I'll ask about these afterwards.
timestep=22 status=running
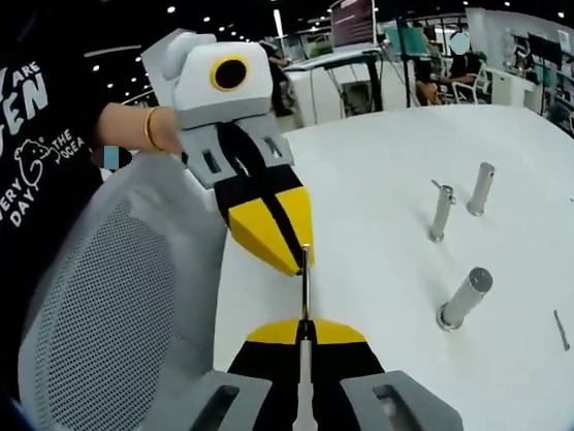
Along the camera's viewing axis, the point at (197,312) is 0.261 m out.
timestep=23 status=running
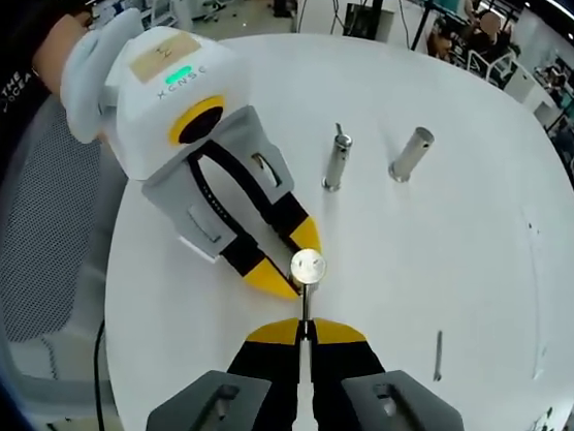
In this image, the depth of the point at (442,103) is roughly 0.280 m.
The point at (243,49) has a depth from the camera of 0.346 m.
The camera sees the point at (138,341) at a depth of 0.150 m.
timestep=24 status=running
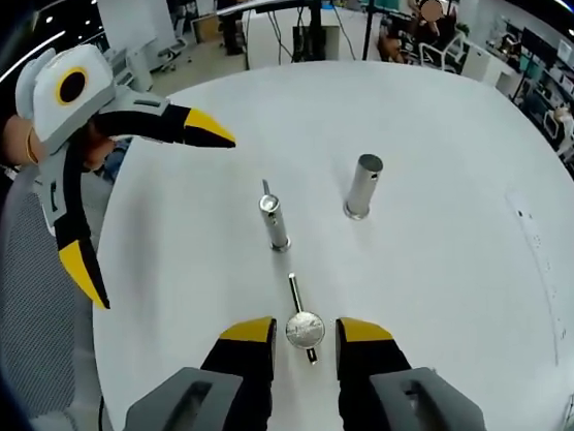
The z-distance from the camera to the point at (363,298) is 0.164 m.
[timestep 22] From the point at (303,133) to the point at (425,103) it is 1.931 m.
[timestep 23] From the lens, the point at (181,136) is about 0.076 m away.
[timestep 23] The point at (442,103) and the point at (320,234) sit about 0.338 m from each other.
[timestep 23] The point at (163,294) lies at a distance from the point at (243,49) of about 0.446 m.
